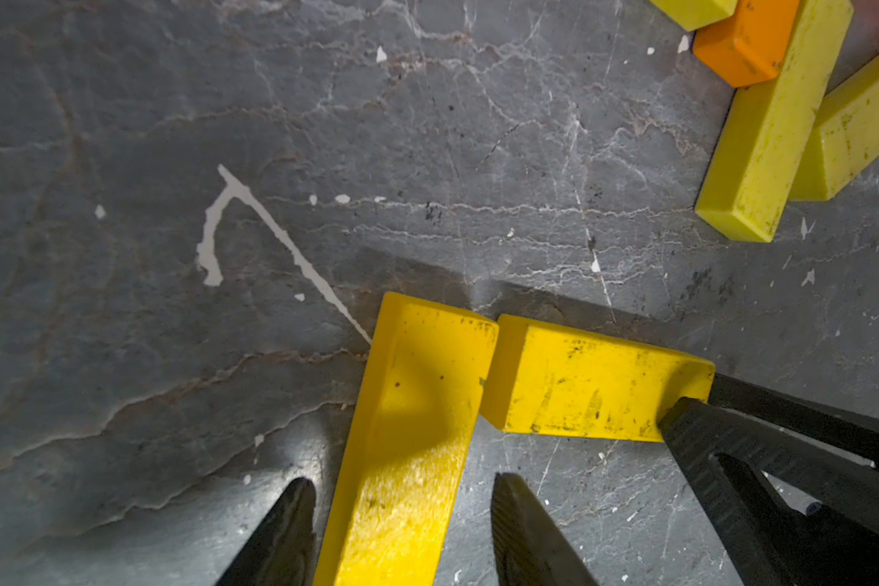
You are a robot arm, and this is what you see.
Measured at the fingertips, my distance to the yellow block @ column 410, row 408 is 0.021 m.
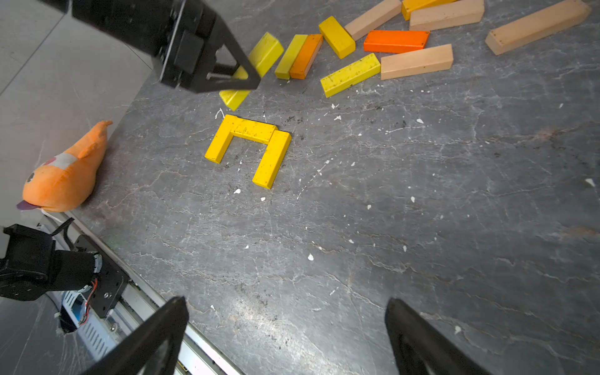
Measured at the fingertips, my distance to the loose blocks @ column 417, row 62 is 0.352 m.
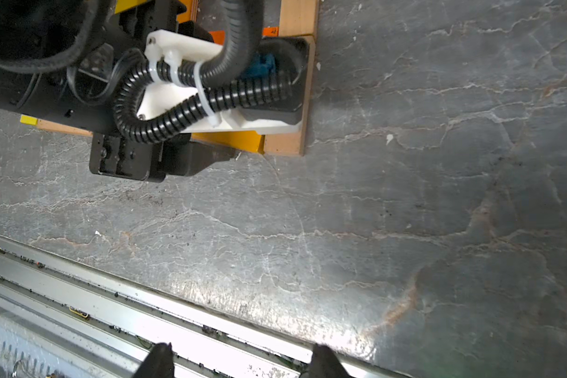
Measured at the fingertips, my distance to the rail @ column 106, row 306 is 0.268 m.
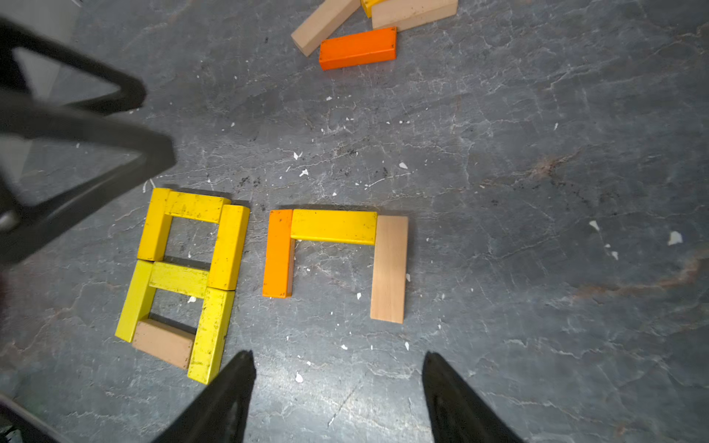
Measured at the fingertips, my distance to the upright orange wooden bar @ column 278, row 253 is 0.184 m.
